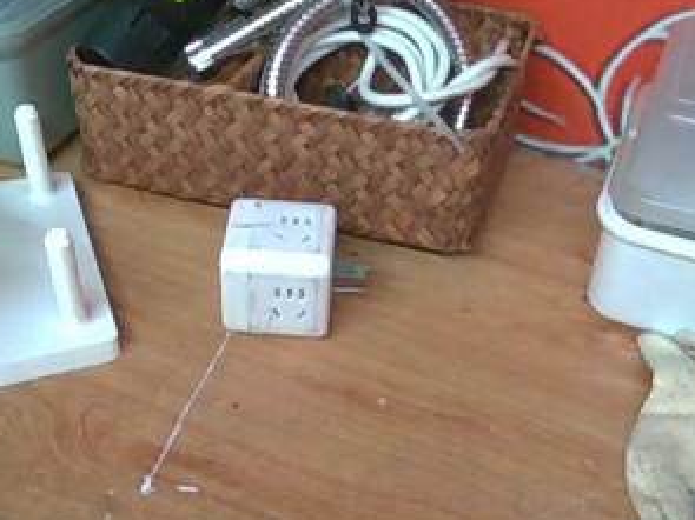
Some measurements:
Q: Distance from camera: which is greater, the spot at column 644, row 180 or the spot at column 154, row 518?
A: The spot at column 644, row 180.
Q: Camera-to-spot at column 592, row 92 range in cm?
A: Its depth is about 65.8 cm.
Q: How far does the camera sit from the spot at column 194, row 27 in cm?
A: 57.4 cm or so.
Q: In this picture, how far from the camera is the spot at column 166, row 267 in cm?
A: It's about 54.3 cm away.
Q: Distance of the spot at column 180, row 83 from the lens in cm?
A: 53.3 cm, roughly.
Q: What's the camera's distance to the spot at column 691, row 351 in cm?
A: It's roughly 49.7 cm from the lens.
